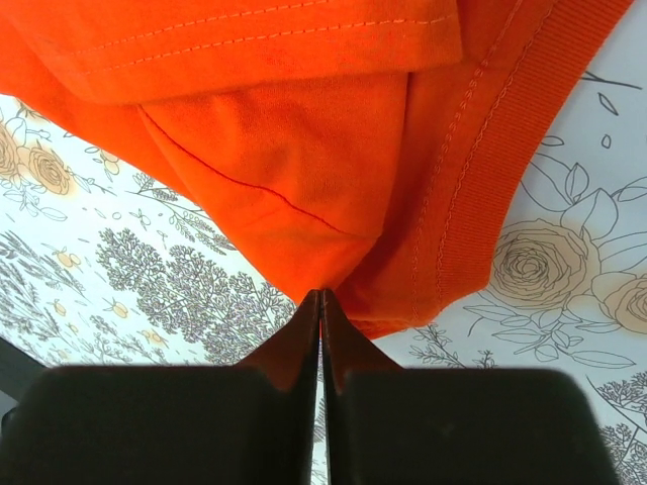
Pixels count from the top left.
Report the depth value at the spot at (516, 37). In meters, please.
0.10 meters
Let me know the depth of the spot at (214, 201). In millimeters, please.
141 millimeters
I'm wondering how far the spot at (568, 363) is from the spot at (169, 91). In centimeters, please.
18 centimeters
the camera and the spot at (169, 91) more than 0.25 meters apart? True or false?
false
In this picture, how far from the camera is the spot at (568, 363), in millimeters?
158 millimeters
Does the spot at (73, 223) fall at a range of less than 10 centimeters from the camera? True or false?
false
